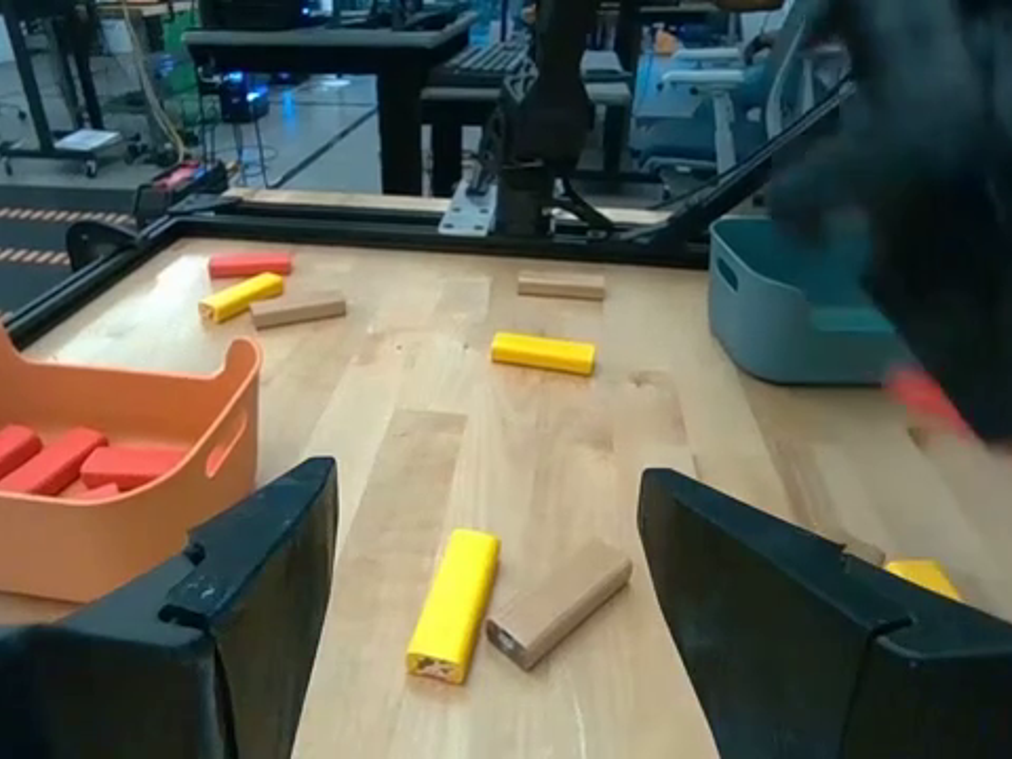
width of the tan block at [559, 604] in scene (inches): 0.9
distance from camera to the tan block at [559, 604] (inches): 11.9
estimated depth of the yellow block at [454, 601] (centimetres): 30.3
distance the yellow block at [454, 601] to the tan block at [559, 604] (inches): 1.8
